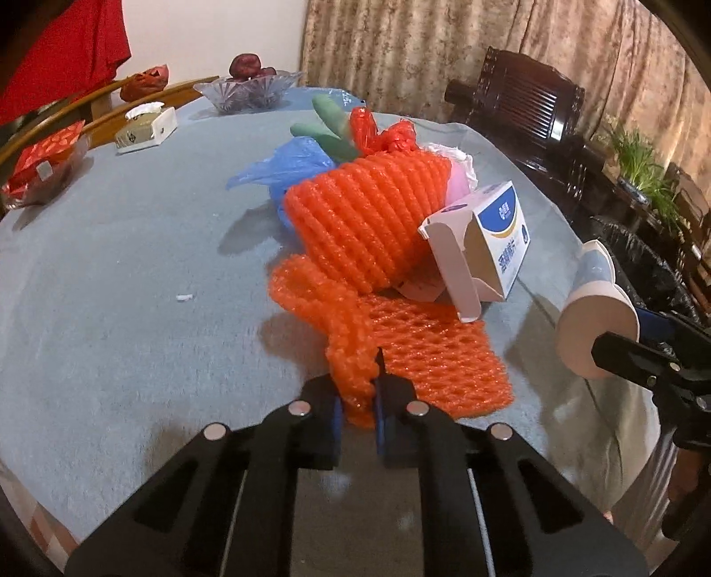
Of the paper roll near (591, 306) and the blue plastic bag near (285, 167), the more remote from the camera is the blue plastic bag.
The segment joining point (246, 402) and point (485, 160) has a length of 16.5 inches.
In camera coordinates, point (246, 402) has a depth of 4.5 inches.
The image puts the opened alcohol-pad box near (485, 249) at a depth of 5.1 inches.
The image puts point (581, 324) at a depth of 3.9 inches.
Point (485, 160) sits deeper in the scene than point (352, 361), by 9.8 inches.
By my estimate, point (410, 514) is 3.4 inches from the camera.
